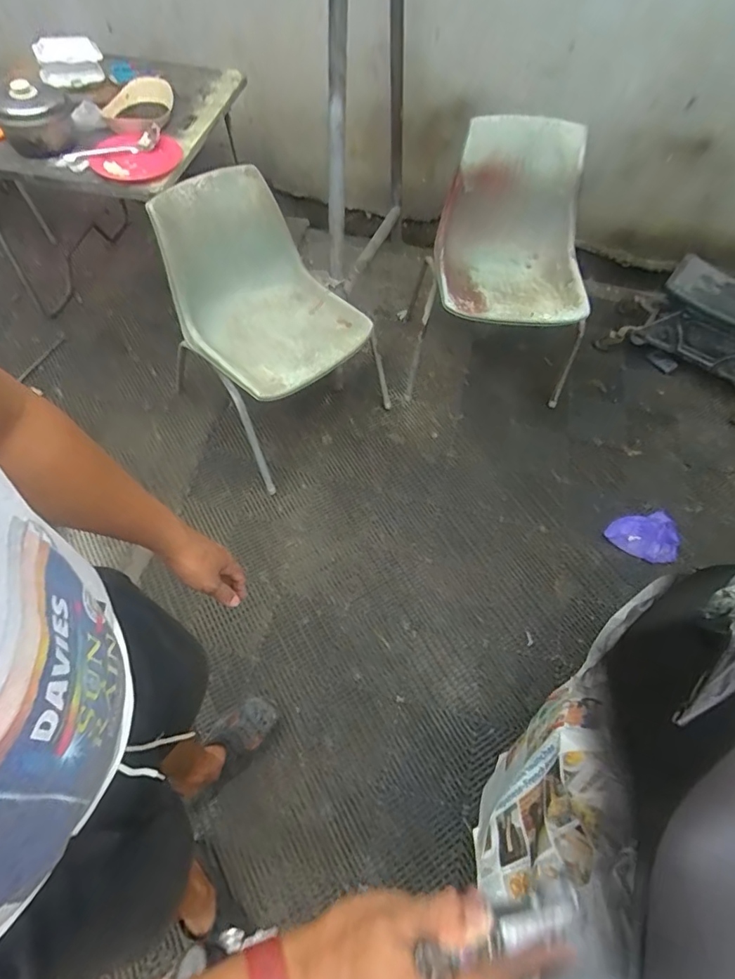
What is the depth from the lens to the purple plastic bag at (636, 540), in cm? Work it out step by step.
Edges: (603, 537), (680, 537)
Real size parallel to the image plane ≈ 23.6 cm
Size in pixels = 680 - 603 = 77 px
Focal length ≈ 490 px
Depth = focal length × real size / size in pixels = 490 × 23.6 / 77 = 150.2 cm
